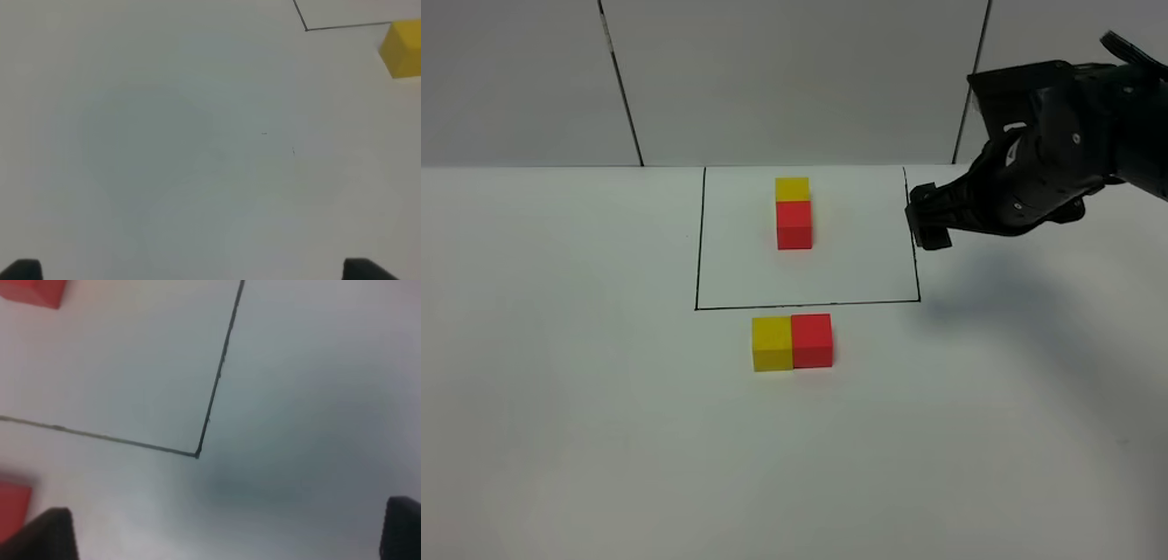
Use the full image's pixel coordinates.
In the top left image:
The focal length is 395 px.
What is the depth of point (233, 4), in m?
0.412
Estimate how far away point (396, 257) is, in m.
0.263
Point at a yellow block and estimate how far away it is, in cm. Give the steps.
Pixel: (409, 47)
Edge pixels: (405, 21), (410, 76)
Span in the image = sqrt((410 - 405)^2 + (76 - 21)^2) = 55 px
Real span ≈ 4.8 cm
Distance = focal length * real span / span in the image = 395 * 4.8 / 55 = 34.5 cm
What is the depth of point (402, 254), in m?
0.265
